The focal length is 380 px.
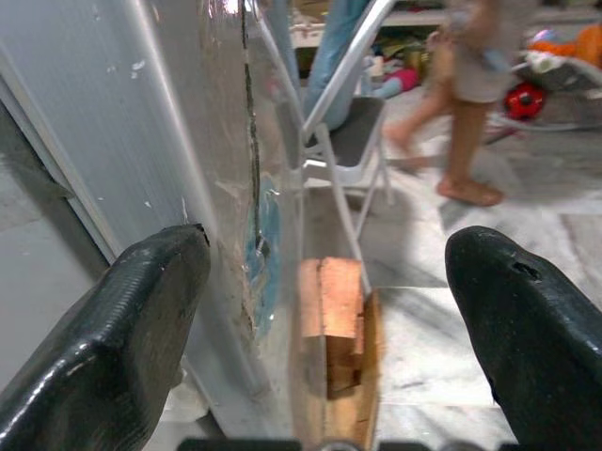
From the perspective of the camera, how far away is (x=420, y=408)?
82.1 centimetres

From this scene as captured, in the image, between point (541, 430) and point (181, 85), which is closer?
point (541, 430)

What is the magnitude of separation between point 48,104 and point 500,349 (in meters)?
0.108

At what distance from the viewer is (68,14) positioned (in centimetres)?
7.6

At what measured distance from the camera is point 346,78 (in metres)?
0.705

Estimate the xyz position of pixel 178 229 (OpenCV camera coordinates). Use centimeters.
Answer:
(-2.8, 0.1, 8.7)

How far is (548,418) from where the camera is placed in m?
0.065

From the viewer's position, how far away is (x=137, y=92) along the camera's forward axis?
0.284 ft

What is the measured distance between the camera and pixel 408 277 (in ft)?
3.480

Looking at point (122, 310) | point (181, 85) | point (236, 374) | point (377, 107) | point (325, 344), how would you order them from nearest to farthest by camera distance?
point (122, 310) < point (181, 85) < point (236, 374) < point (325, 344) < point (377, 107)

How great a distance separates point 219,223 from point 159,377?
50 mm

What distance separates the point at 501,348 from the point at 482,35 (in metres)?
1.005

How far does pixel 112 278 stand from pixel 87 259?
46 millimetres

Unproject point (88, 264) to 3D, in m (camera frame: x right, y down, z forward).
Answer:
(-0.060, 0.011, 0.106)

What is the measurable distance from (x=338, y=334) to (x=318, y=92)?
475 mm

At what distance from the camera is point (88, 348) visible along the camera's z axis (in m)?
0.056

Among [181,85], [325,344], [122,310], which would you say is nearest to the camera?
[122,310]

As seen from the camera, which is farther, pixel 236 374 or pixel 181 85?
pixel 236 374

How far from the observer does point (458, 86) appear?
1026 millimetres

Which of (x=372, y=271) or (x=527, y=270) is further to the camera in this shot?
(x=372, y=271)

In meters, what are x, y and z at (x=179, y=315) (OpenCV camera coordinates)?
(-0.026, 0.019, 0.081)

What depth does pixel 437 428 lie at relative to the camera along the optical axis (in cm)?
79.0

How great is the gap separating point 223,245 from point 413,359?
34.89 inches
